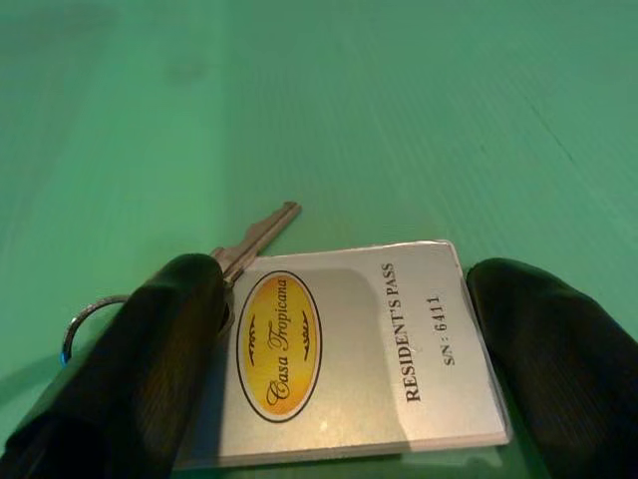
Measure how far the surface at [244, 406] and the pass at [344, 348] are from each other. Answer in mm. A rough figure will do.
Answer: 25
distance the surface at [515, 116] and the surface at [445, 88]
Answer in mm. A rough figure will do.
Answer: 29
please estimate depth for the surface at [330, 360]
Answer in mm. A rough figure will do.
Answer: 92
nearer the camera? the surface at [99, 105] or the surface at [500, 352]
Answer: surface at [500, 352]
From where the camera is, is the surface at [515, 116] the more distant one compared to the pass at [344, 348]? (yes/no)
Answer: yes
